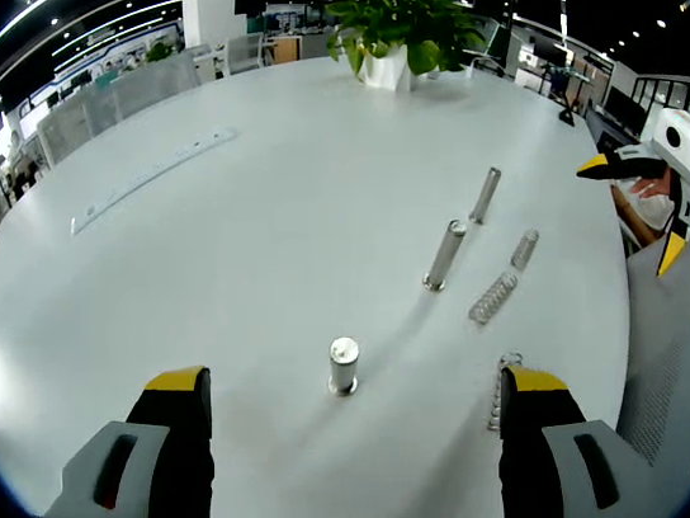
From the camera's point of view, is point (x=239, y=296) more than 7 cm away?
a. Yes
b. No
a
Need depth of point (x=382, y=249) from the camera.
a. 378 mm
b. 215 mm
b
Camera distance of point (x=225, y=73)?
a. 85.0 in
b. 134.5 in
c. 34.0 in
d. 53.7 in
a
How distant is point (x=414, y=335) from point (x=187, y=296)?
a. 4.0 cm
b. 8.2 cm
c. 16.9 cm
c
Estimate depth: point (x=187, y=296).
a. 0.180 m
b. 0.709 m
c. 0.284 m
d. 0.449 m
a
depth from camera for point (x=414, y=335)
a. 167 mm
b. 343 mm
a
